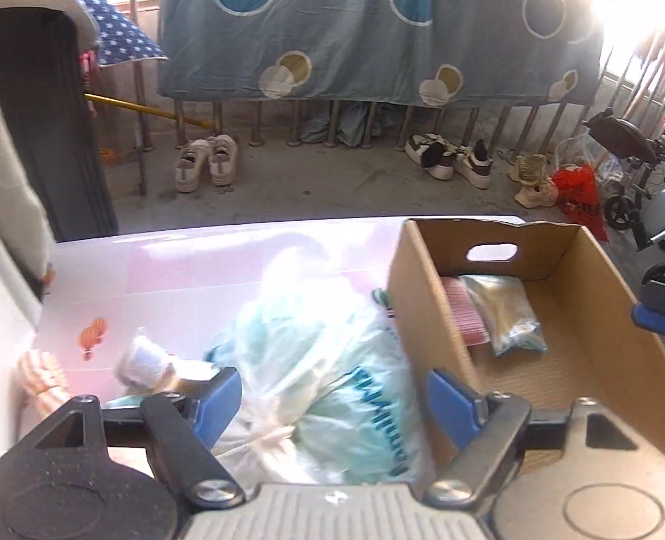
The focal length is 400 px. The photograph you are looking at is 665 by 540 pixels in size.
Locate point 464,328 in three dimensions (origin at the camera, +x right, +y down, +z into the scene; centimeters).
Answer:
(15.8, 7.0, 45.7)

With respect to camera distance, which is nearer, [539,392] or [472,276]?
[539,392]

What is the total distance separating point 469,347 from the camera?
48.3 cm

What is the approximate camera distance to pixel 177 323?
0.460 m

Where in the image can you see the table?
(182, 270)

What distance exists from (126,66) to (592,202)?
6.158 ft

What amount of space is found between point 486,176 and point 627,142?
0.597 meters

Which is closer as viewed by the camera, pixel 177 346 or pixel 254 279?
pixel 177 346

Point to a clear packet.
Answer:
(510, 315)

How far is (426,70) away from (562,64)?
0.614 m

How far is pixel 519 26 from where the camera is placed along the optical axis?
1164mm

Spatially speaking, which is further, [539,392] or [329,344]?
[539,392]

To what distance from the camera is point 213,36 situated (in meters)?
1.101

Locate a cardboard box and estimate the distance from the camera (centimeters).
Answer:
[598, 291], 46.0 centimeters

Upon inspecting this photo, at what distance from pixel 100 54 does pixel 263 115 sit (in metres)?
0.919

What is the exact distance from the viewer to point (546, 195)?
1445mm

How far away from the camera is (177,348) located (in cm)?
43.8

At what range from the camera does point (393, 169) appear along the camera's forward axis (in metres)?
1.508

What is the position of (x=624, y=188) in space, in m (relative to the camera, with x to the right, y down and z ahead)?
(1.281, -0.368, 1.382)

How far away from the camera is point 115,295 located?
0.475m
